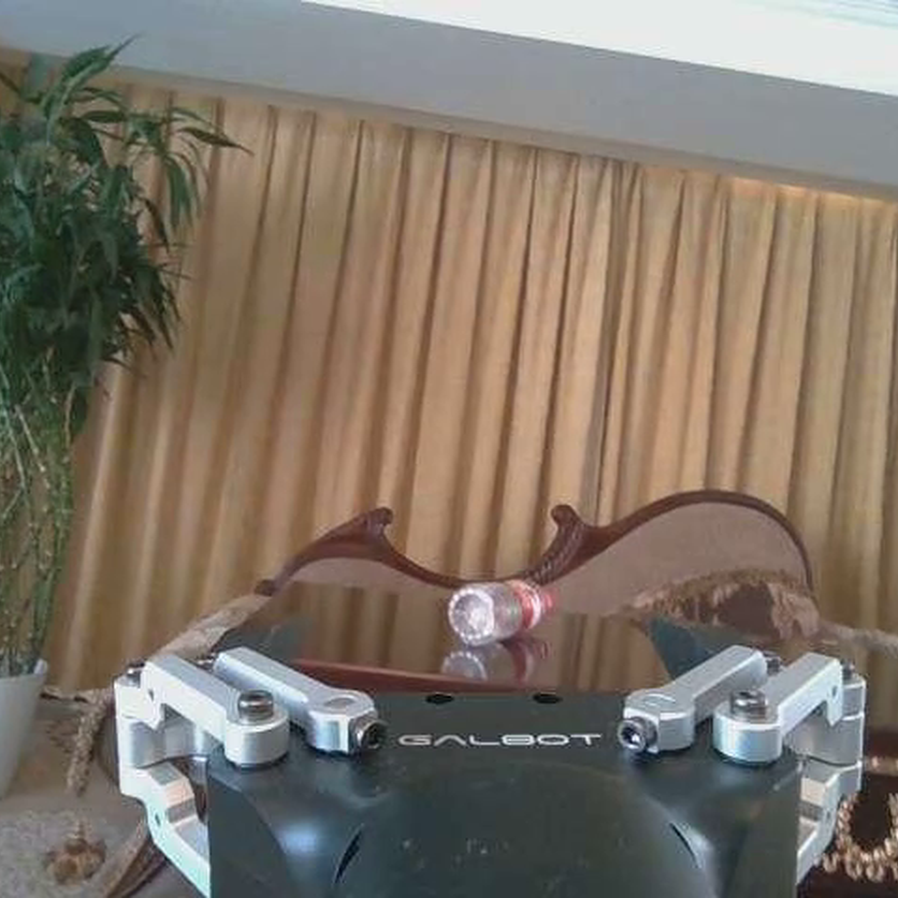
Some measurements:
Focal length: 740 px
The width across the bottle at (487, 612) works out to 2.3 in.
